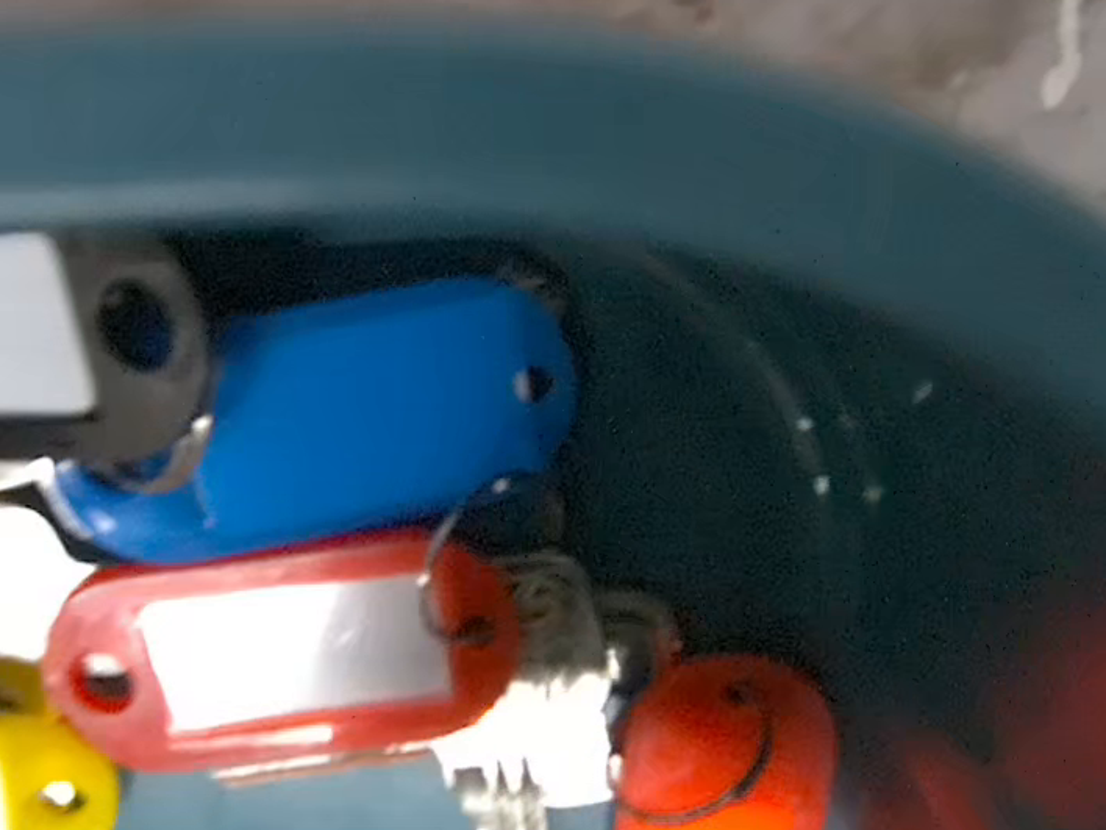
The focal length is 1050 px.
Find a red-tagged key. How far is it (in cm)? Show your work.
Position in the image: (350, 646)
Edges: (48, 685), (517, 622)
Size in the image = sqrt((517 - 48)**2 + (685 - 622)**2) = 473 px
Actual size ~ 4.8 cm
Distance = focal length * actual size / size in the image = 1050 * 4.8 / 473 = 10.7 cm
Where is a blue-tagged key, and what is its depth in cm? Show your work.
Position in the image: (392, 397)
Edges: (289, 309), (332, 538)
Size in the image = sqrt((332 - 289)**2 + (538 - 309)**2) = 233 px
Actual size ~ 2.1 cm
Distance = focal length * actual size / size in the image = 1050 * 2.1 / 233 = 9.5 cm
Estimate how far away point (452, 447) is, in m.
0.10
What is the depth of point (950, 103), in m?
0.10
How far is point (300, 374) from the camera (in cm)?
9.4
